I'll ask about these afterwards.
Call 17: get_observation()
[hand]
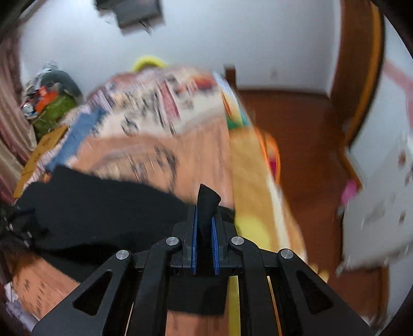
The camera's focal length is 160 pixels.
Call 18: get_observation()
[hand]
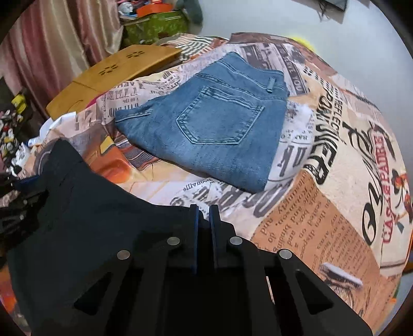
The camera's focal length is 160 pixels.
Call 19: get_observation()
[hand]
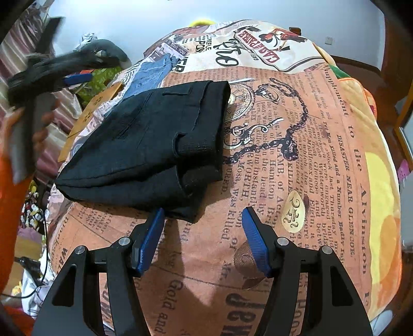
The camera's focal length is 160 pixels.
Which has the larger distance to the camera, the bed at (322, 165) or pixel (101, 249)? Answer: It would be the bed at (322, 165).
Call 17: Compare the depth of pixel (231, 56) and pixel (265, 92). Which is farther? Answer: That's pixel (265, 92).
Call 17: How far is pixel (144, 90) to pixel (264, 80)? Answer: I get 1.385 m.
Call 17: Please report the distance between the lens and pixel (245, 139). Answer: Depth: 0.341 m.
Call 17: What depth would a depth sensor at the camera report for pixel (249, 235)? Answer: Around 0.243 m.
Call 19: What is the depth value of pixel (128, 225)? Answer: About 0.131 m.
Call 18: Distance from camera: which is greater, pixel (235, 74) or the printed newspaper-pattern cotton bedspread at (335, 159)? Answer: Pixel (235, 74).
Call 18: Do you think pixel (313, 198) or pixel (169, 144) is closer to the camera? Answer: Pixel (313, 198), I think.
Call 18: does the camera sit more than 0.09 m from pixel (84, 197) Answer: Yes
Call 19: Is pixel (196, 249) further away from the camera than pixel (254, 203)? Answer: No
